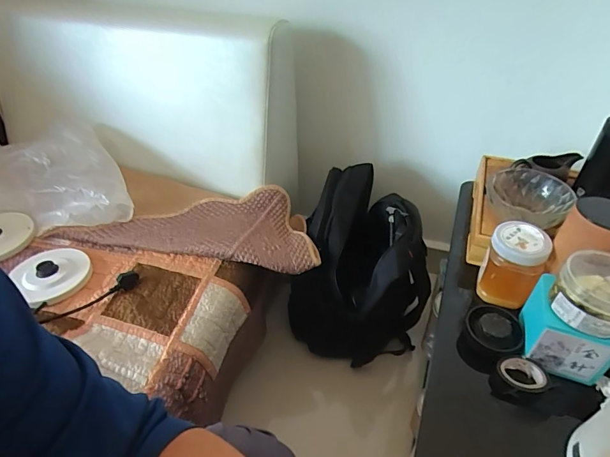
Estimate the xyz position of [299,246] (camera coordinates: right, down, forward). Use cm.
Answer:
(-1.1, 3.5, 77.1)

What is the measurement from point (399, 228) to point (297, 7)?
58.0 cm

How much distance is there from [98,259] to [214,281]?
222 mm

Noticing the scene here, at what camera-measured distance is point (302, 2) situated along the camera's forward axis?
88.8 centimetres

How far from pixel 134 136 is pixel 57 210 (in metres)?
0.219

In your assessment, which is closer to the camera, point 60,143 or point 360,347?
point 60,143

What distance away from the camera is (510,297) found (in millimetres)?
556

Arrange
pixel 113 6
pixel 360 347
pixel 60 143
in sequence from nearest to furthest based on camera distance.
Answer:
1. pixel 113 6
2. pixel 60 143
3. pixel 360 347

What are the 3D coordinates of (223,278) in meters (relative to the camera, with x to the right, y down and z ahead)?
(-0.150, 0.092, 0.723)

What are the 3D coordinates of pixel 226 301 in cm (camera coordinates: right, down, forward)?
(-13.9, 12.9, 69.6)

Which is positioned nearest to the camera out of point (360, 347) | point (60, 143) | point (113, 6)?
point (113, 6)

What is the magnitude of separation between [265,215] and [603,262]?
561 millimetres

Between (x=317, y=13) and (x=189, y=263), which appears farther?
(x=317, y=13)

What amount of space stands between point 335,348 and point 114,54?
775 mm

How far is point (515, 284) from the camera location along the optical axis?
0.551m

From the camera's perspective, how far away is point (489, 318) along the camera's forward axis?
514mm

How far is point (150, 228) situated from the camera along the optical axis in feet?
2.506

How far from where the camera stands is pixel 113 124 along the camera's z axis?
84.3cm

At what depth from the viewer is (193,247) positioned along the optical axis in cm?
73.8

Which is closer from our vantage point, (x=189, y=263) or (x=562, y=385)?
(x=562, y=385)

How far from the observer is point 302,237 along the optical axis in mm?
794

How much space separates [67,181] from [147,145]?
0.179 m

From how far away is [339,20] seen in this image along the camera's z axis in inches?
38.08
